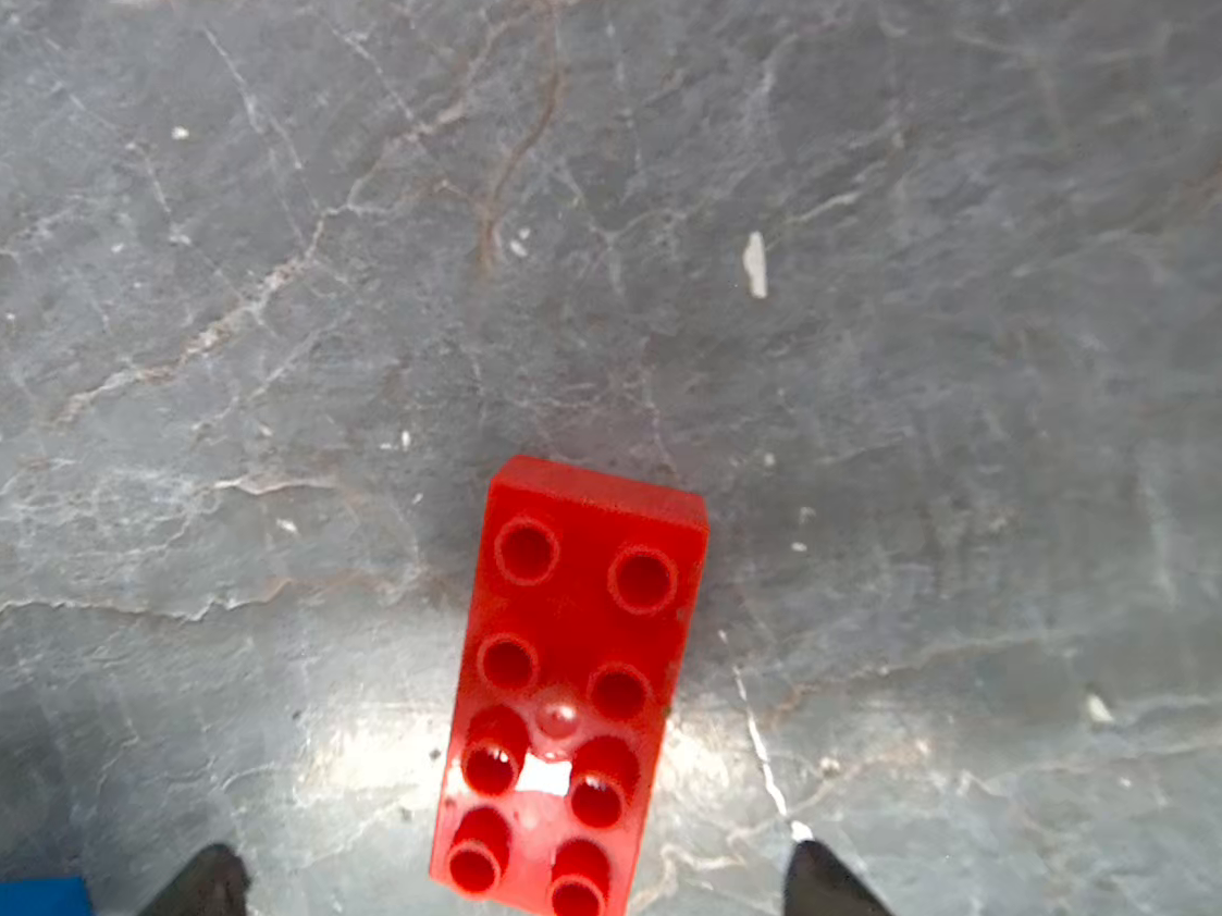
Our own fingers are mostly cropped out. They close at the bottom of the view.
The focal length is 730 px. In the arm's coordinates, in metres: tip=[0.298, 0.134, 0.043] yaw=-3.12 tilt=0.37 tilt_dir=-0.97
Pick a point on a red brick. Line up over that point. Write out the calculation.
Red brick: pixel (566, 692)
Going straight down, the gripper lands at: (536, 819)
Offset right in the image ≈ 0.004 m
Offset up in the image ≈ 0.020 m
Image right, in the arm's axes = (cos(yaw), sin(yaw)) = (cos(-3.12), sin(-3.12)) = (-1.000, -0.022)
Image up, in the arm's axes = (-sin(yaw), cos(yaw)) = (0.022, -1.000)
Move = offset right × image right + offset up × image up = 0.004 × (-1.000, -0.022) + 0.020 × (0.022, -1.000) = (-0.004, -0.020) m
Goal = tip + move = (0.298, 0.134) + (-0.004, -0.020) = (0.294, 0.114) m
Distance to move = √((-0.004)² + (-0.020)²) = 0.02040 m
Lined up before moving (within 0.02 m)? 0.02040 ≥ 0.02, so no
